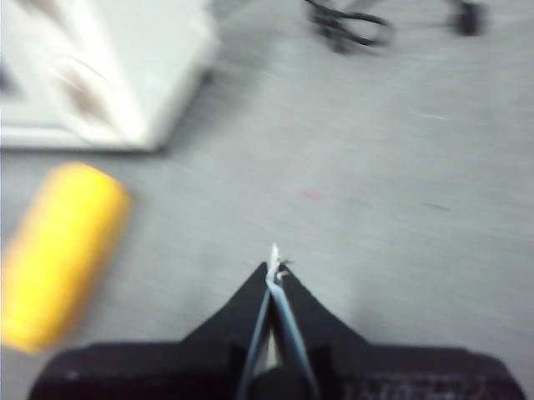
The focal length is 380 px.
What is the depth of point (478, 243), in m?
0.245
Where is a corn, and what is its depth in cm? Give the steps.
Location: (58, 254)
Edges: (9, 346), (103, 172)
Apparent span = √((103 - 9)² + (346 - 172)²) = 198 px
Actual span ≈ 12.5 cm
Distance from the camera = focal length × actual span / apparent span = 380 × 12.5 / 198 = 24.0 cm
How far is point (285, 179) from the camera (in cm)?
30.7
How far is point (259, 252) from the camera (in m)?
0.256
